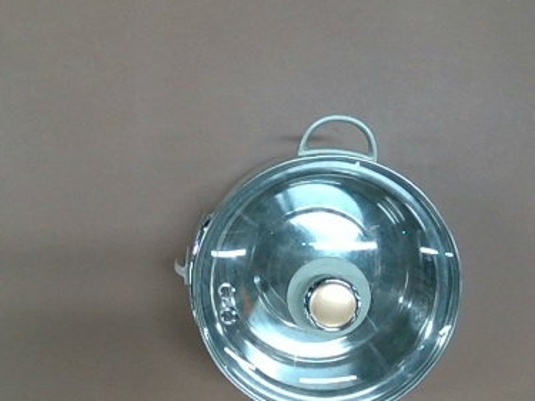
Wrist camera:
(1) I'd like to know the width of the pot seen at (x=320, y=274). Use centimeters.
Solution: Best guess: 24.1 cm.
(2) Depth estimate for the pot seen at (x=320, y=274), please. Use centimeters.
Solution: About 45.7 cm from the camera.
